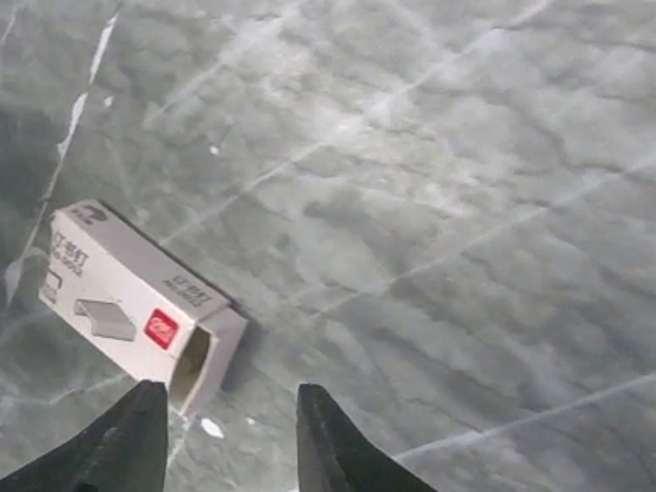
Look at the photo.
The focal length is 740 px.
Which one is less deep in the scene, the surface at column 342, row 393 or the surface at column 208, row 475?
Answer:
The surface at column 342, row 393
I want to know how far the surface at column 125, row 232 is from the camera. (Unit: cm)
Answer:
Approximately 20.0cm
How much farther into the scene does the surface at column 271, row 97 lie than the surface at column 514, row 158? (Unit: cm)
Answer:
Approximately 2.3cm
